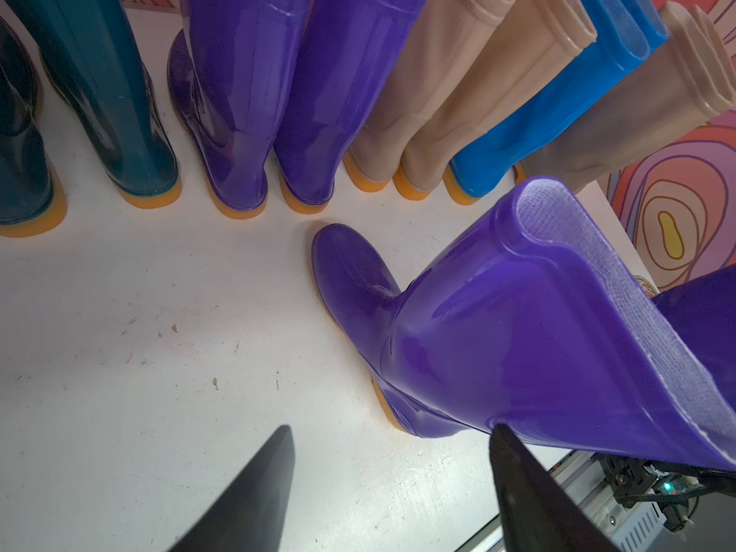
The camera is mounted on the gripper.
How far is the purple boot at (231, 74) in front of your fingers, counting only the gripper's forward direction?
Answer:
156 mm.
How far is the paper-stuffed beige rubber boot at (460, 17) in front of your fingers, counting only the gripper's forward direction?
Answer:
227 mm.
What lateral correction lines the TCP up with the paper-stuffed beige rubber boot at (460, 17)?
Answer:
Right 52 mm.
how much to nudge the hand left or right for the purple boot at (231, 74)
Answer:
Left 96 mm.
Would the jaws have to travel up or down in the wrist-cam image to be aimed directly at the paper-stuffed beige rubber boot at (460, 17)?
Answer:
Up.
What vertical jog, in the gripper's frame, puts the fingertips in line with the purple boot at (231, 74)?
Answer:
Up 98 mm.
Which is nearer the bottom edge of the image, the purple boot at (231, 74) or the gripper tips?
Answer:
The gripper tips.
